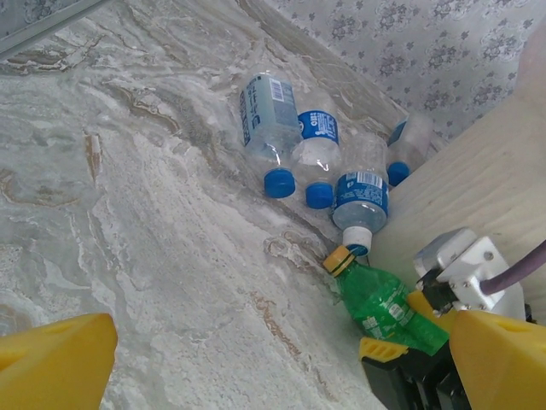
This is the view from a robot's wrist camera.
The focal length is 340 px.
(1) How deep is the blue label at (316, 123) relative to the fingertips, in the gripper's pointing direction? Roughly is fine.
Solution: ~13in
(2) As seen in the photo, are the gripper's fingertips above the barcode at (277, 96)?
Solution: no
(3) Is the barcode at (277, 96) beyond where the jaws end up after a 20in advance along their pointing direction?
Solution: no
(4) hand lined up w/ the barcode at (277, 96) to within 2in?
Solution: yes
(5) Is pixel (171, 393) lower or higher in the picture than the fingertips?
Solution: lower
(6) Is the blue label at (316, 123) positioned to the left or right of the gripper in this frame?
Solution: right
